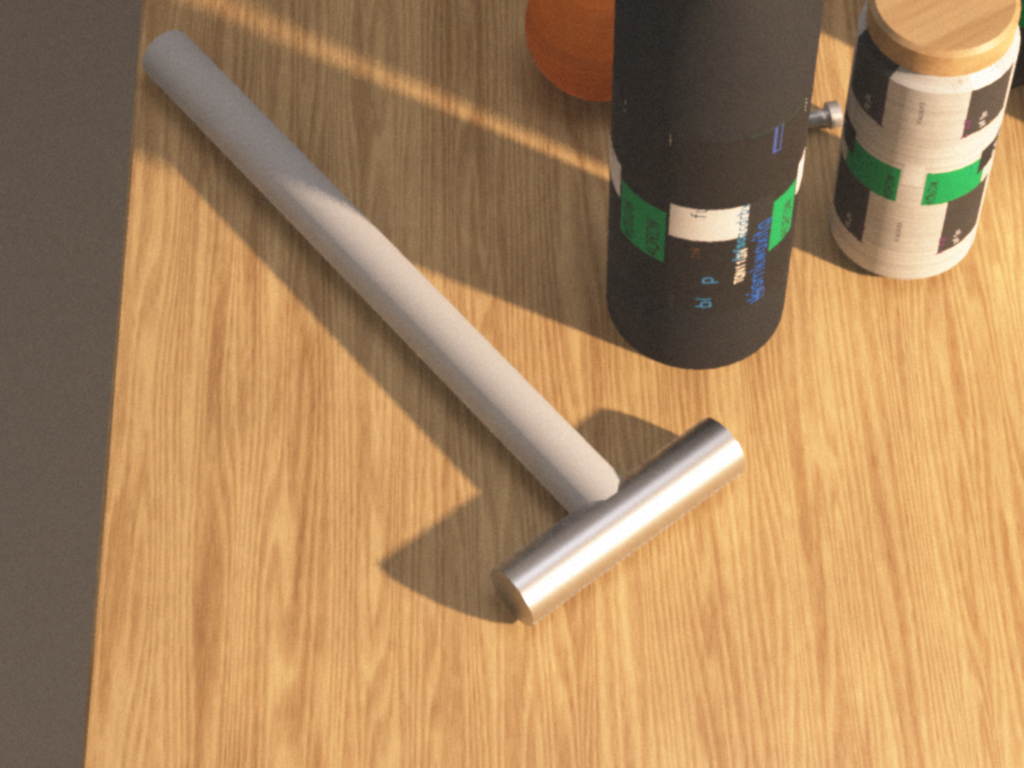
Question: Depth to the hammer at pixel [461, 357], please. Use cm. Reply in plain English.
Answer: The distance from the camera to the hammer at pixel [461, 357] is 100.9 centimetres.

Question: Point [548, 106]: less than 200 centimetres from camera?
Answer: yes

Question: How far are the hammer at pixel [461, 357] and point [752, 217] from each other? Use cm. Reply in plain English.
Answer: The Euclidean distance from the hammer at pixel [461, 357] to point [752, 217] measures 13.8 centimetres.

Question: Say the depth of point [667, 480]. Use cm. Reply in plain English.
Answer: Relative to the camera, point [667, 480] sits at a depth of 97.3 centimetres.

Question: how far away is point [752, 217] from the camera in this shot
Use cm. Reply in plain English.
Answer: The depth at point [752, 217] is 95.2 centimetres.

Question: For this image, determine the depth of point [598, 9]. Use cm. Reply in plain English.
Answer: Point [598, 9] has a depth from the camera of 106.5 centimetres.

Question: Depth-wise, which is further back, point [5, 90] or point [347, 544]? Reply in plain English.
Answer: Depth comparison of point [5, 90] and point [347, 544]: the farther is point [5, 90].

